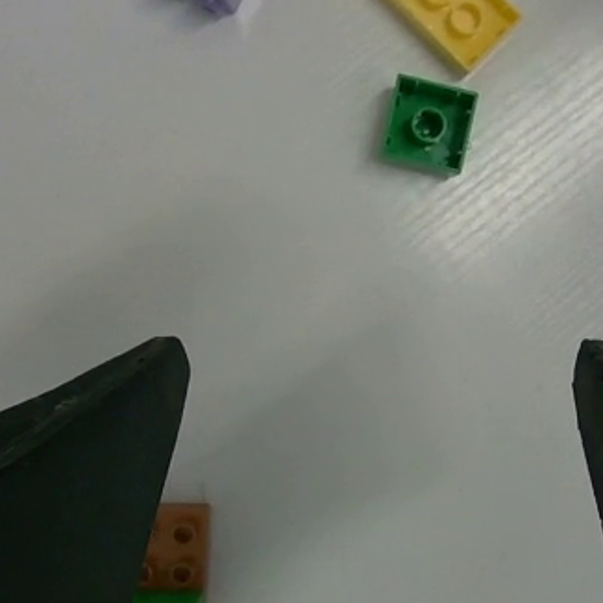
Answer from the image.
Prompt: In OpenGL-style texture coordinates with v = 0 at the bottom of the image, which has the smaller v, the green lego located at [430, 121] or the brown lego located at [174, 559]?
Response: the brown lego

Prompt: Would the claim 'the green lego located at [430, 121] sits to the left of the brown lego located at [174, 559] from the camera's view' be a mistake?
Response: yes

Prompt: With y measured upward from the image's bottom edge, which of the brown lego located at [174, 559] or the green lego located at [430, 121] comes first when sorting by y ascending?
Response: the brown lego

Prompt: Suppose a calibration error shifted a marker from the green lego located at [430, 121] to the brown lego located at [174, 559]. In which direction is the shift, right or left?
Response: left

